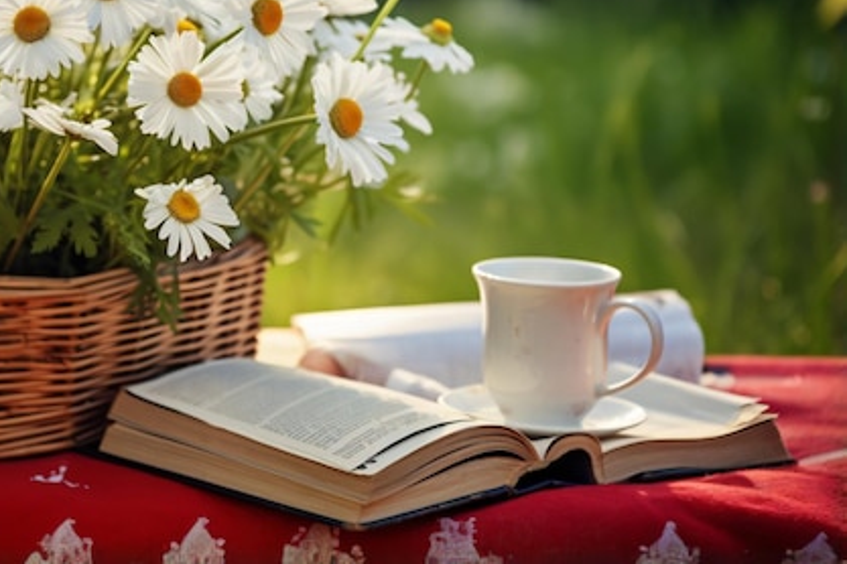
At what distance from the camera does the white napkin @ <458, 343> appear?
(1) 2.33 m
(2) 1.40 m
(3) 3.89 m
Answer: (2) 1.40 m
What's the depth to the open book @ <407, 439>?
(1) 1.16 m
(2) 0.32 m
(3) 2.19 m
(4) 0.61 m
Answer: (1) 1.16 m
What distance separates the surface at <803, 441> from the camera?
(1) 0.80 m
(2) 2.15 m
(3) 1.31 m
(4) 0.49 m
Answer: (3) 1.31 m
